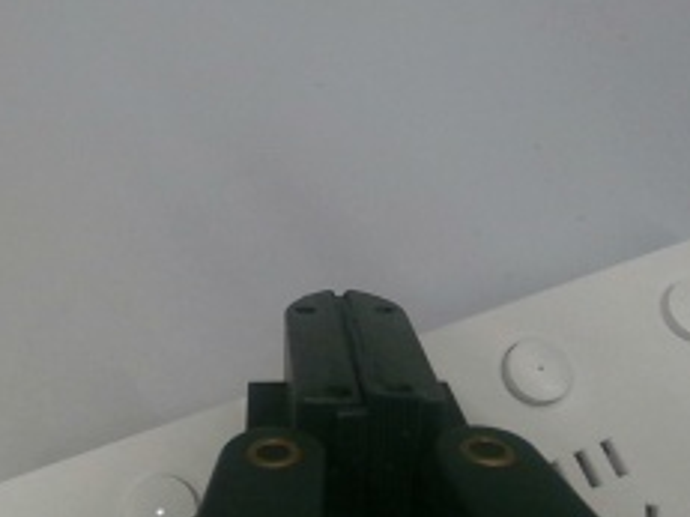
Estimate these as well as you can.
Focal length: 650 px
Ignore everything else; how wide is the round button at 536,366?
0.014 metres.
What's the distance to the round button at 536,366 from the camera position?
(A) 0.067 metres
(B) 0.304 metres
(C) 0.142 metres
C
